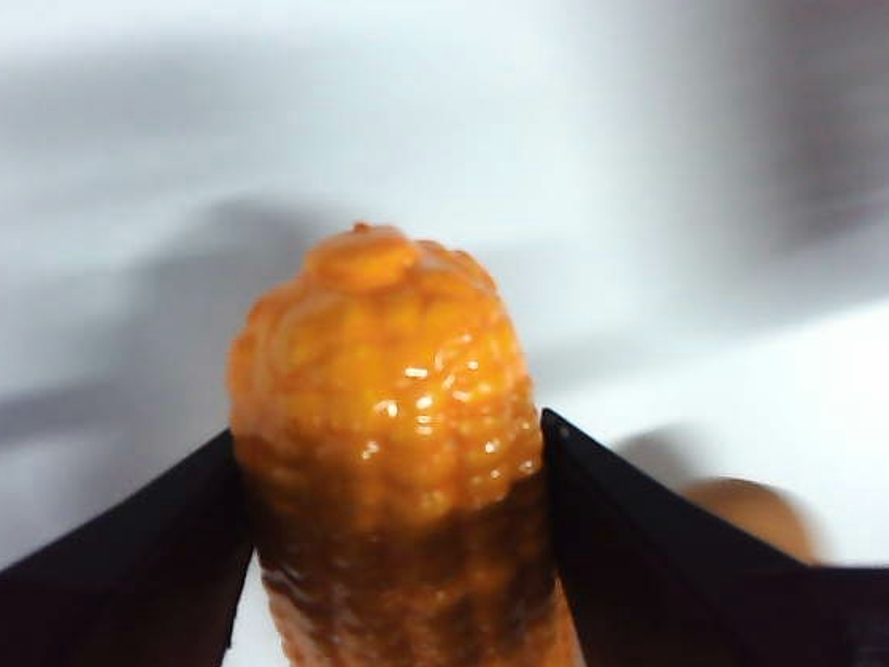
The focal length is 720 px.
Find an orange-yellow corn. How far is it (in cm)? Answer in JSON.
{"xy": [381, 386], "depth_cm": 9.3}
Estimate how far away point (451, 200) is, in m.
0.199
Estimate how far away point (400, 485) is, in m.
0.094
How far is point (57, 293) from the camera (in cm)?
17.6
